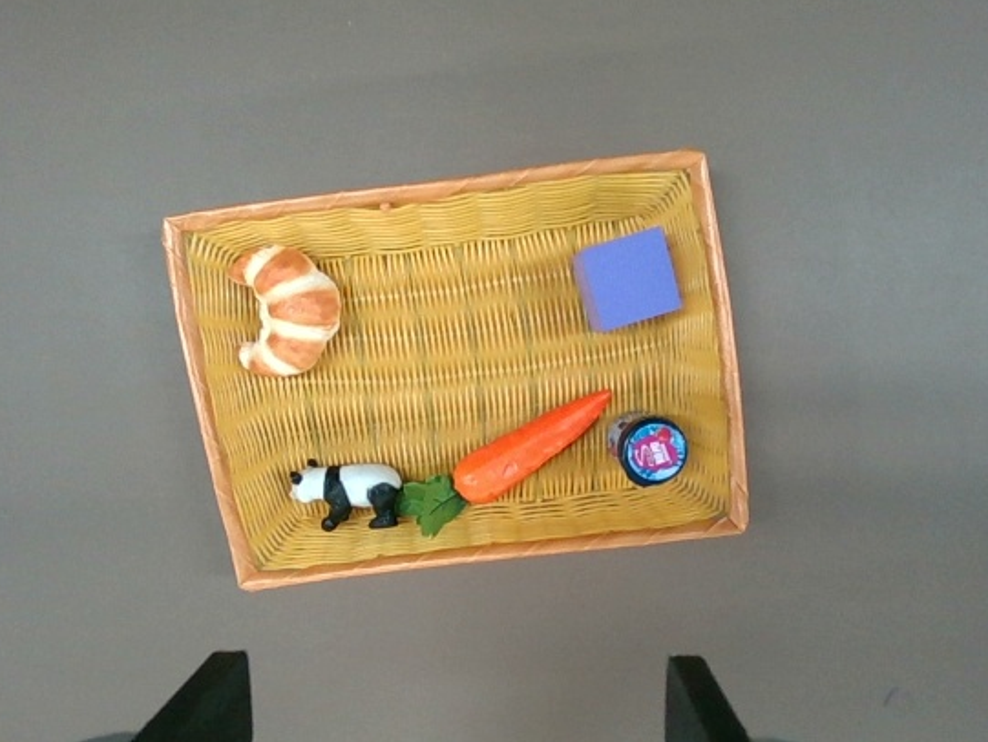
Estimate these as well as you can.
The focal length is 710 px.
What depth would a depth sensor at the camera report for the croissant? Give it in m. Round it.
0.53 meters
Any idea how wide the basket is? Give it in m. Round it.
0.28 meters
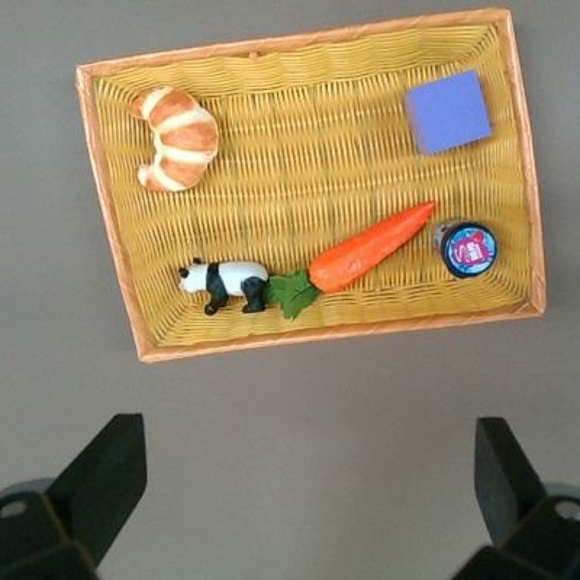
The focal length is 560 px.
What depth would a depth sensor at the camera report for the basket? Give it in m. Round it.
0.57 meters
